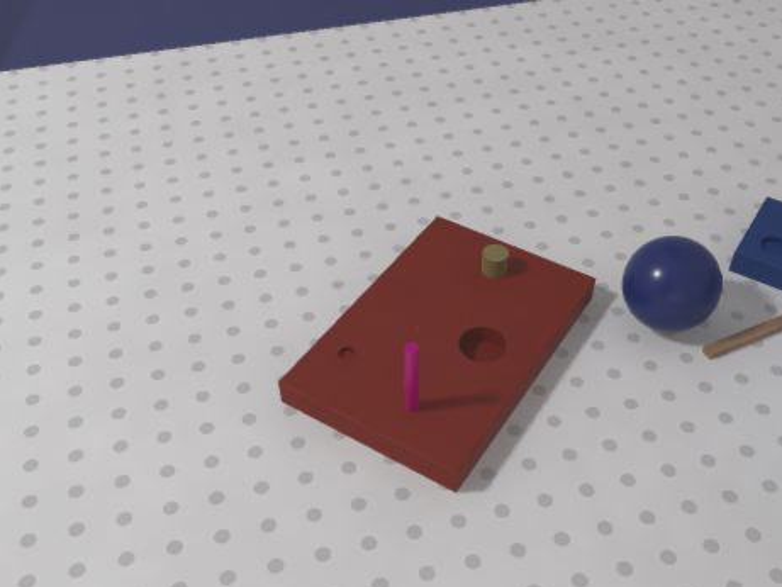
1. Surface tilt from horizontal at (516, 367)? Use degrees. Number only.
0
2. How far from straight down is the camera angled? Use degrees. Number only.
46
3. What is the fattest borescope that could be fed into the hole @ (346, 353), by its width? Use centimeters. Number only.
1
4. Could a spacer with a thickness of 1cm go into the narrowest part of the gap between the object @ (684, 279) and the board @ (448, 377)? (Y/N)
Y.
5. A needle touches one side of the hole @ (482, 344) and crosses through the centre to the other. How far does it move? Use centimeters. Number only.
3
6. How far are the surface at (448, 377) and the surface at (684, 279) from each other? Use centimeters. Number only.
15
